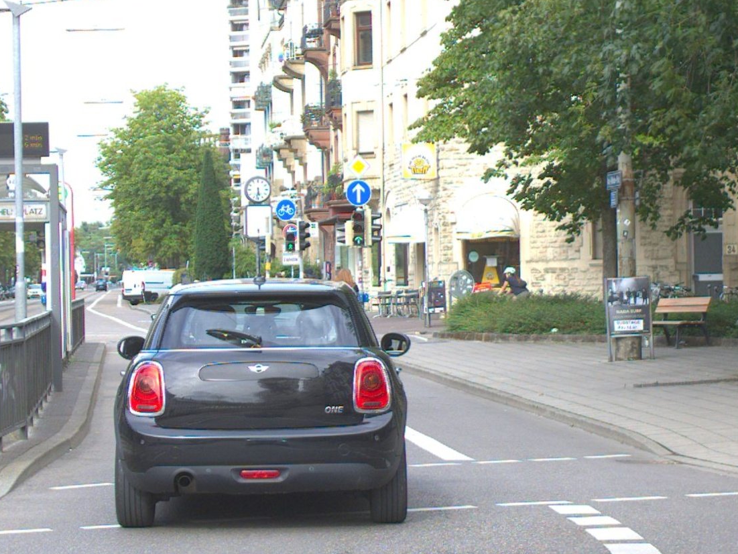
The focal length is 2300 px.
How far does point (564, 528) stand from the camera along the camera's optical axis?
13.2 m

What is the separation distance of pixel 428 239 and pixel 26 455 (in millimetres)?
54441

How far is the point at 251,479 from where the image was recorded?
1238cm

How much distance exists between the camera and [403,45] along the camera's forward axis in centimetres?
7996

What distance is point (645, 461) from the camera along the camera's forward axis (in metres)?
19.4

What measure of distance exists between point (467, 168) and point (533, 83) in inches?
945

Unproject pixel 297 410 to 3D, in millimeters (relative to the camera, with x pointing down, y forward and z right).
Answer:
(715, 12407, -389)

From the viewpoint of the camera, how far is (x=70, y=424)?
2110cm

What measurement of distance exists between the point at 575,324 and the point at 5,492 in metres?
28.8

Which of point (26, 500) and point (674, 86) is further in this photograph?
point (674, 86)

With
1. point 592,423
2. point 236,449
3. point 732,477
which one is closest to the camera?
point 236,449

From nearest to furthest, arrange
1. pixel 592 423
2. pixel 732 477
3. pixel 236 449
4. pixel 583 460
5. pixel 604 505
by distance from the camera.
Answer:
pixel 236 449 → pixel 604 505 → pixel 732 477 → pixel 583 460 → pixel 592 423

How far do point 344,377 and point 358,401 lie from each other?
19 centimetres

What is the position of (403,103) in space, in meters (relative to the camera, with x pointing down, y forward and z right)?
(-5.98, 79.97, 1.19)

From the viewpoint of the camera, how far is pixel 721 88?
96.2ft

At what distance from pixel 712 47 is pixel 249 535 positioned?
44.6 feet

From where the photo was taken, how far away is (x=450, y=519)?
45.3 ft

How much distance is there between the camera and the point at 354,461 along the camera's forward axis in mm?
12451

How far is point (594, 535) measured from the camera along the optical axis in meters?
12.9

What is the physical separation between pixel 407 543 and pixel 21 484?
448 centimetres

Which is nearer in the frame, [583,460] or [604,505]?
[604,505]

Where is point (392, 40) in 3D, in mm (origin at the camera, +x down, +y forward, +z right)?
(-8170, 80129, 805)

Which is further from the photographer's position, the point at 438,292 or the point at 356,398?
the point at 438,292
